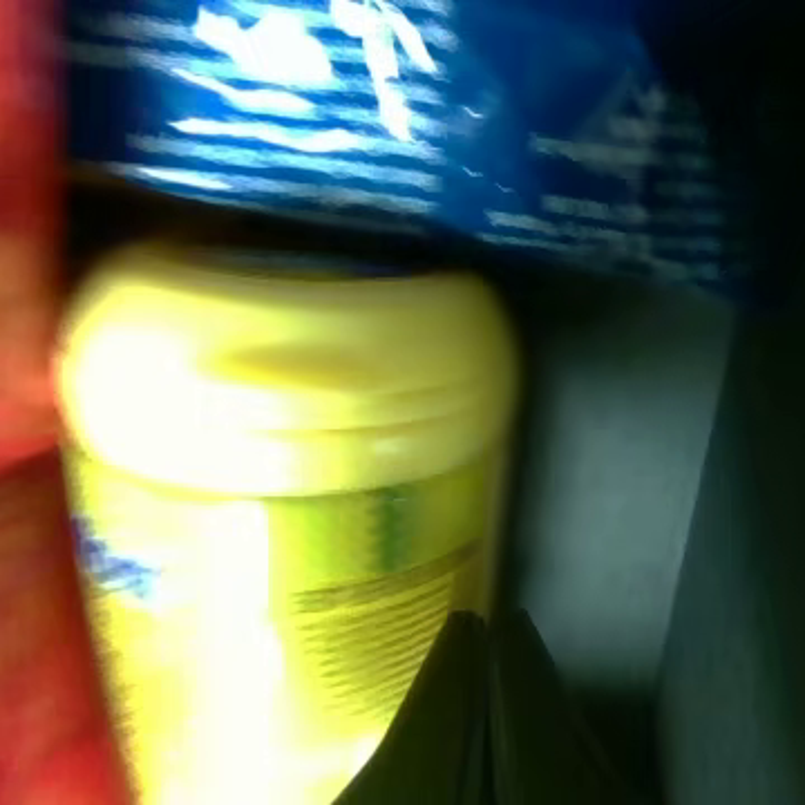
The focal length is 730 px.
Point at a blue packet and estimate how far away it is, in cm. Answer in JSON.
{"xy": [475, 119], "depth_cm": 8.2}
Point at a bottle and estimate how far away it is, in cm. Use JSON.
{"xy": [287, 387], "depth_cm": 7.8}
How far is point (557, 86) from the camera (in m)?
0.081
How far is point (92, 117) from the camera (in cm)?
8.1
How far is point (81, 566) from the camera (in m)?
0.090
